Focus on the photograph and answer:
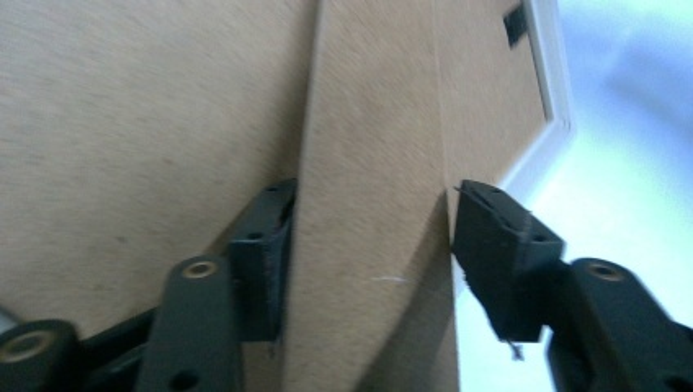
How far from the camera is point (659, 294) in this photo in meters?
0.179

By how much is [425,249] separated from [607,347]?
1.61 inches

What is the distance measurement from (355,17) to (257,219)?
0.059 m

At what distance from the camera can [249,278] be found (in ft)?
0.238

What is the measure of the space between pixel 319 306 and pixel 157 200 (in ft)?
0.176

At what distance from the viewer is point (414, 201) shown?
0.089m

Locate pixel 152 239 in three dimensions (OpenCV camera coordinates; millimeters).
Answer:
(-53, 12, 96)

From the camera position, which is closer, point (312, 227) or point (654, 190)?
point (312, 227)

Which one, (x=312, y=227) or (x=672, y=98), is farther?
(x=672, y=98)

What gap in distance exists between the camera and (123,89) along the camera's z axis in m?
0.108

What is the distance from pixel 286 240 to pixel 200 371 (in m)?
0.035

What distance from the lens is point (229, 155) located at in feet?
0.332

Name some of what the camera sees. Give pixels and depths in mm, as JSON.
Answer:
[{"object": "thin cardboard stand", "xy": [368, 164], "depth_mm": 87}]

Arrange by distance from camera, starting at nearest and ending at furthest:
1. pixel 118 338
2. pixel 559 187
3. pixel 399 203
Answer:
pixel 118 338 → pixel 399 203 → pixel 559 187

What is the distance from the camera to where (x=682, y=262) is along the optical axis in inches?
7.43

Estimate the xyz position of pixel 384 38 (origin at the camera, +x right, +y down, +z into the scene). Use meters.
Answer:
(0.011, -0.043, 0.097)

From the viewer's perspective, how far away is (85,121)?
10.4 centimetres

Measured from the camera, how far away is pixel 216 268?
0.068m
